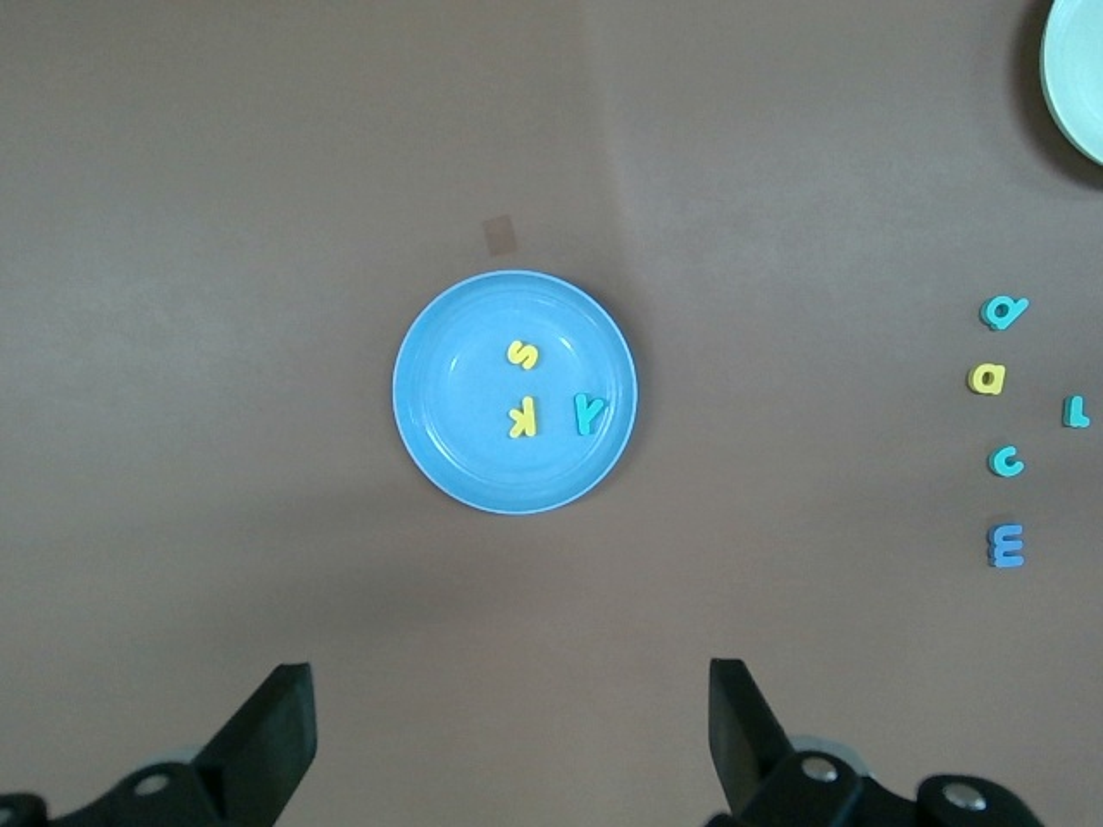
1. How broad is the blue plate @ (514, 371)?
Approximately 7.8 inches
